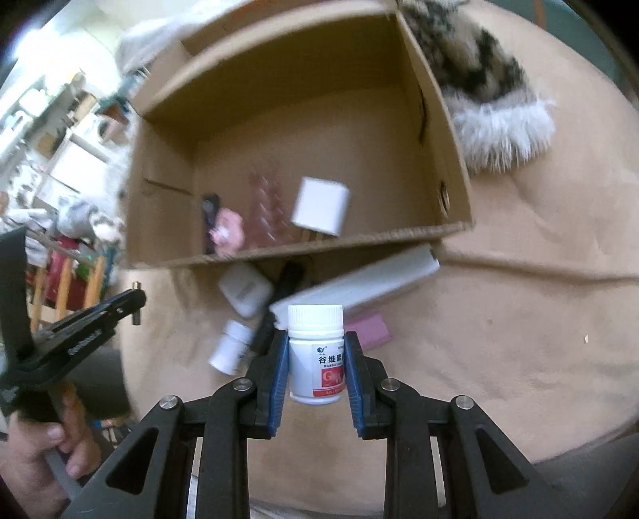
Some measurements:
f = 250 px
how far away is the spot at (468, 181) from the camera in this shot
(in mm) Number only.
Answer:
107
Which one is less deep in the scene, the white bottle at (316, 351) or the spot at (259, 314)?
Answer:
white bottle at (316, 351)
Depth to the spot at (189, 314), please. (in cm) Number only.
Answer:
25.3
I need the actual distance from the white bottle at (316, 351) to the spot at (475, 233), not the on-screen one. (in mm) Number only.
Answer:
170
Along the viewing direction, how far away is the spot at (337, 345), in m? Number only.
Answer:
0.109
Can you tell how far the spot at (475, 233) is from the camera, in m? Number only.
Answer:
0.178
